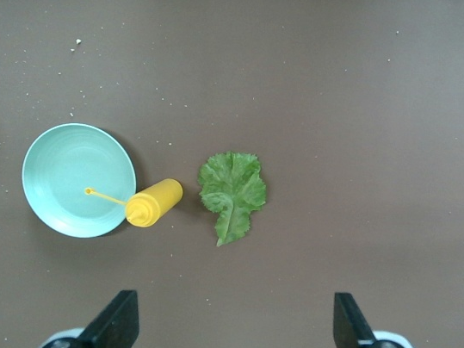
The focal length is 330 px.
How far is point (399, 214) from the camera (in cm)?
58.9
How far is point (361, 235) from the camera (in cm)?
59.6
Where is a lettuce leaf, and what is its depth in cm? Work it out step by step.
Location: (233, 192)
Edges: (221, 153), (247, 230)
Size in the image = sqrt((247 - 221)**2 + (230 - 153)**2) = 81 px
Actual size ~ 14.3 cm
Depth = focal length * actual size / size in the image = 330 * 14.3 / 81 = 58.3 cm
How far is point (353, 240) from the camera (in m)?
0.598
